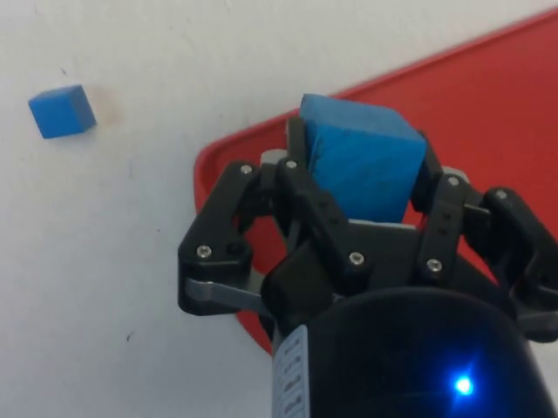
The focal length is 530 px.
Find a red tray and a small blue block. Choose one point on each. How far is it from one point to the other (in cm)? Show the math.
Red tray: at (488, 97), depth ≈ 38.6 cm
Small blue block: at (64, 110), depth ≈ 36.6 cm
Offset in the image plane ≈ 29.9 cm
Depth offset = 38.6 − 36.6 = 2.0 cm
Total distance = √(offset in the image plane² + depth offset²) = √(29.9² + 2.0²) = 30.0 cm
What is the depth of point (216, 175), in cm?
41.5
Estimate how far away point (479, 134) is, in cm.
39.9
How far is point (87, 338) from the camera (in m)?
0.501
